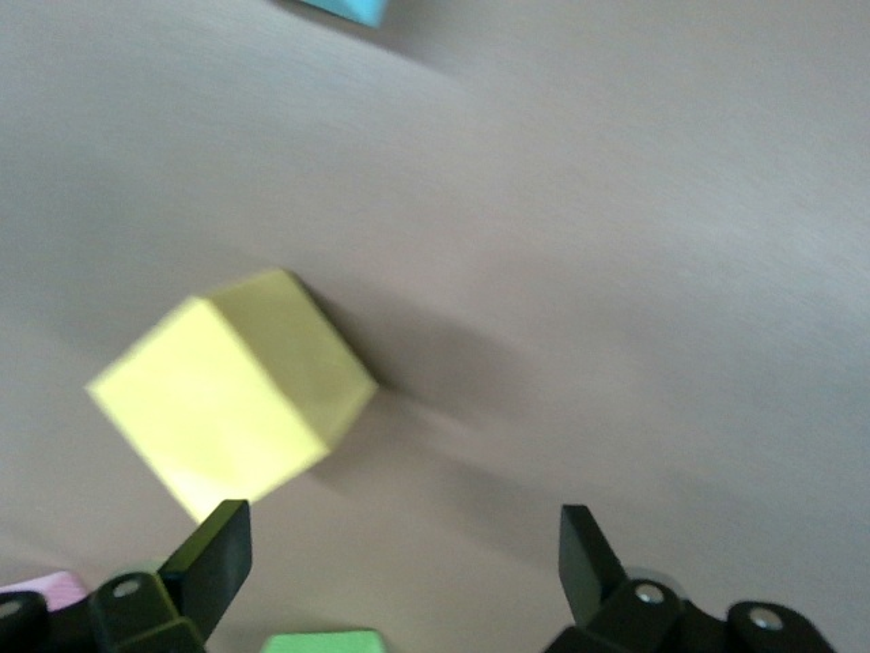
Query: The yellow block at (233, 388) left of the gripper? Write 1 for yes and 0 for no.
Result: 1
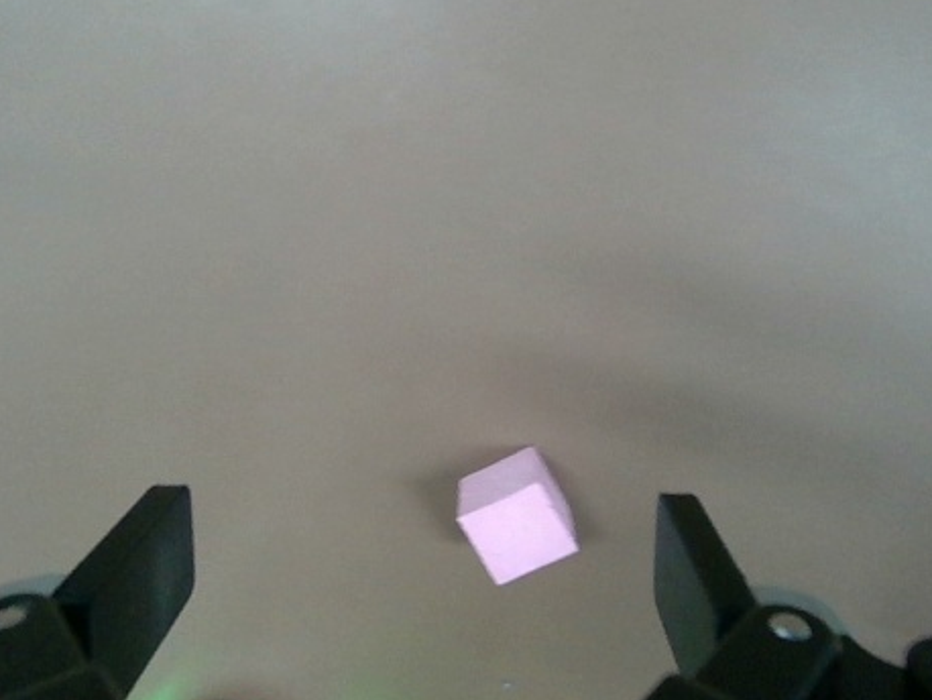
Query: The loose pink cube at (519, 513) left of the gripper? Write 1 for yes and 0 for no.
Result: 0
